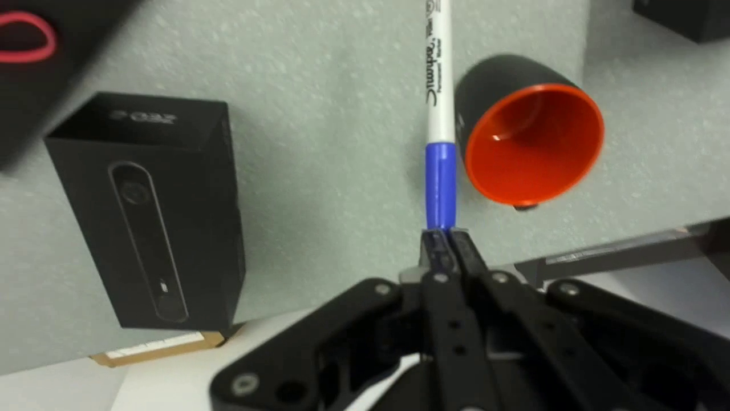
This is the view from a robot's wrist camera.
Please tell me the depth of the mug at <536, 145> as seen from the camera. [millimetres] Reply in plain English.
About 336 millimetres.
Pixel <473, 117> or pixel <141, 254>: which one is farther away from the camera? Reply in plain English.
That's pixel <141, 254>.
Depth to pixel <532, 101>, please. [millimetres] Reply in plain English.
Around 336 millimetres.
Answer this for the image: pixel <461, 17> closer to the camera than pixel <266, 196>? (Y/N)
Y
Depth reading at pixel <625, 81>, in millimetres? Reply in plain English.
The depth is 345 millimetres.
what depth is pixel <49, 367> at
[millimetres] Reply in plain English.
It's roughly 812 millimetres from the lens.
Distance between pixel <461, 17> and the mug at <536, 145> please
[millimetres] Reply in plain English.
Approximately 116 millimetres.
